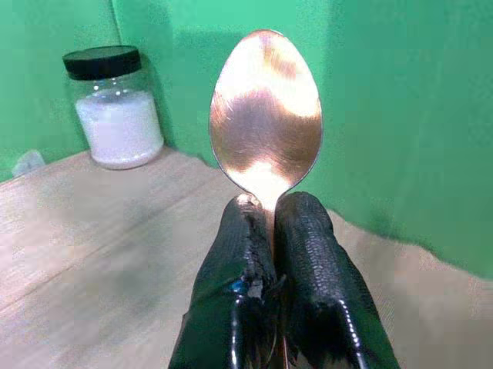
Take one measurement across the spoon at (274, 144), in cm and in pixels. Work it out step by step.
True size ≈ 4.0 cm
Edge pixels: (210, 118), (314, 161)
Size in pixels = √((314 − 210)² + (161 − 118)²) = 113 px
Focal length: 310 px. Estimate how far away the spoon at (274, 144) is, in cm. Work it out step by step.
Distance from the camera = focal length × true size / size in pixels = 310 × 4.0 / 113 = 11.0 cm
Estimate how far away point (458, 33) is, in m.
0.18
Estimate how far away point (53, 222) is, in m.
0.35
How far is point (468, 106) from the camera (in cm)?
19.6
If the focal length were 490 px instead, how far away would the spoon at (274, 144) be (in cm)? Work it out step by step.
Distance from the camera = focal length × true size / size in pixels = 490 × 4.0 / 113 = 17.3 cm
